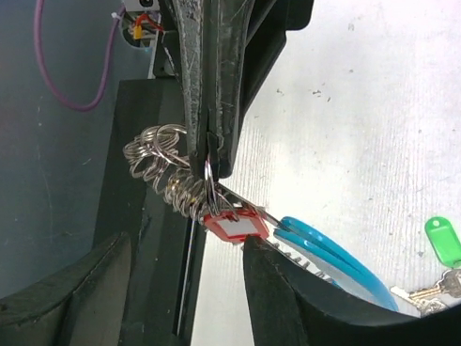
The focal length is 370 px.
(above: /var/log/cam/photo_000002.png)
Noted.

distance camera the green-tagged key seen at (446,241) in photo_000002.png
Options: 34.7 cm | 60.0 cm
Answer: 34.7 cm
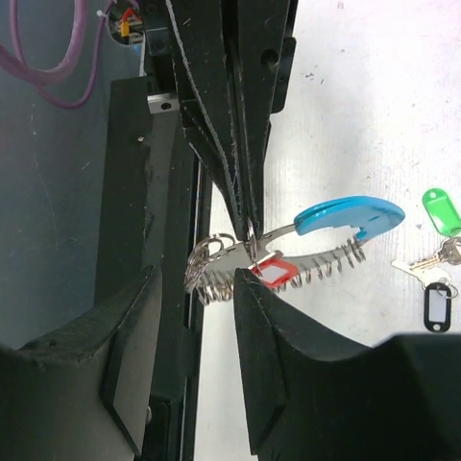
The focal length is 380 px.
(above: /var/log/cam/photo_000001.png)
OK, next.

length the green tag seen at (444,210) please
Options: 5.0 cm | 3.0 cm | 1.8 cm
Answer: 5.0 cm
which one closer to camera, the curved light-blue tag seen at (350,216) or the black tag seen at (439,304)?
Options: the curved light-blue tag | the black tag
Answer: the curved light-blue tag
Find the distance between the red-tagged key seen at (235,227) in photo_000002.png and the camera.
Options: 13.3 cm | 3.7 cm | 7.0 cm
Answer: 13.3 cm
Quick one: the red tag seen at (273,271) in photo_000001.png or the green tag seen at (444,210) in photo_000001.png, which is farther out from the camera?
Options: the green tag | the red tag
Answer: the green tag
